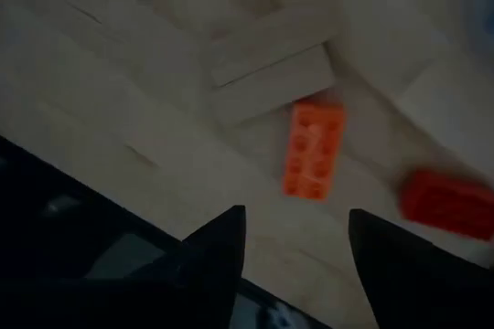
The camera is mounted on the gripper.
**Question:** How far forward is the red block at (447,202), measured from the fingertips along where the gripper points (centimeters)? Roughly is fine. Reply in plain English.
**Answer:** The approach depth from the fingertips to the red block at (447,202) is about 8 centimetres.

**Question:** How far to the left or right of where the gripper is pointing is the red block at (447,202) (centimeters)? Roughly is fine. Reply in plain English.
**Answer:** I need to move sideways to line up with the red block at (447,202), and the move is 10 centimetres right.

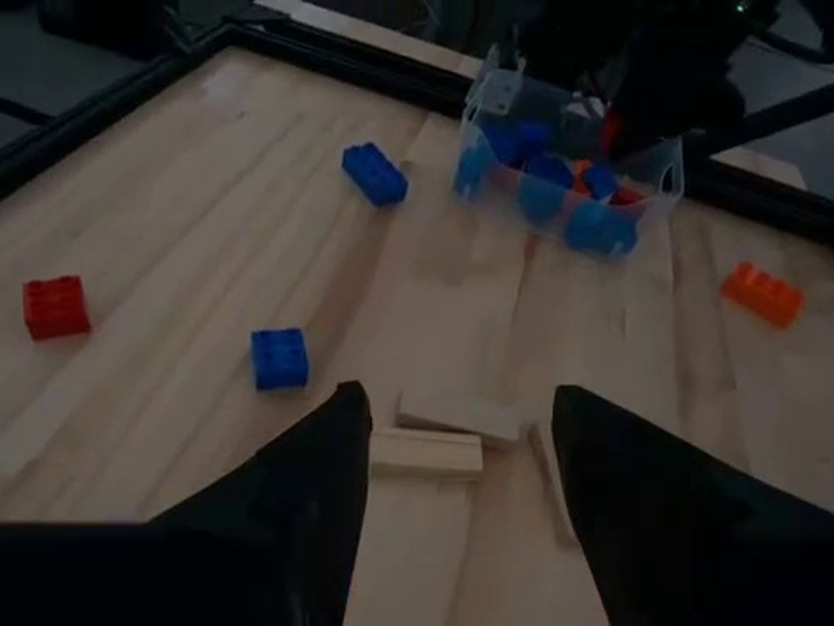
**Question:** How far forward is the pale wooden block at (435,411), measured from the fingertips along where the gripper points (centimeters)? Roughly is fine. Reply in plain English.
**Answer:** The approach depth from the fingertips to the pale wooden block at (435,411) is about 21 centimetres.

